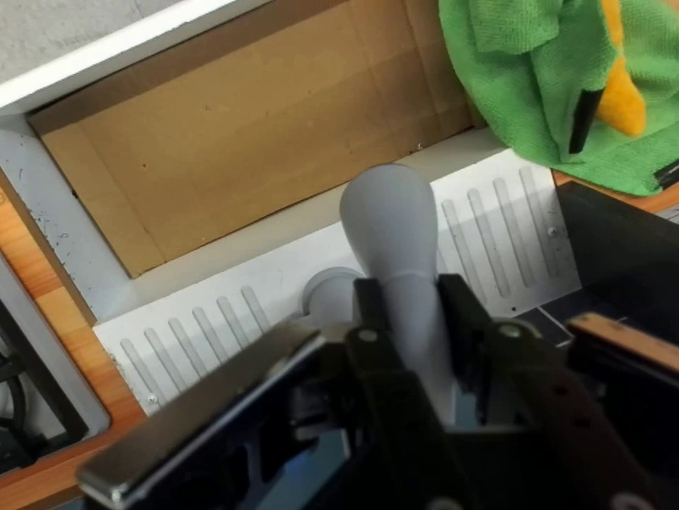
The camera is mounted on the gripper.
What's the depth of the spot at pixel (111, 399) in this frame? Around 36.2 centimeters.
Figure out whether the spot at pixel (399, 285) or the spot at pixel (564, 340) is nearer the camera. The spot at pixel (399, 285).
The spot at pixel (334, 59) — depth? Around 39.1 centimeters.
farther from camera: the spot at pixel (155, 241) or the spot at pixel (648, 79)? The spot at pixel (155, 241).
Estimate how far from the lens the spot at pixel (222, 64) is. Around 38.3 centimeters.
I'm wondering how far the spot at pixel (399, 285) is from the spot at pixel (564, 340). Around 21.3 centimeters.
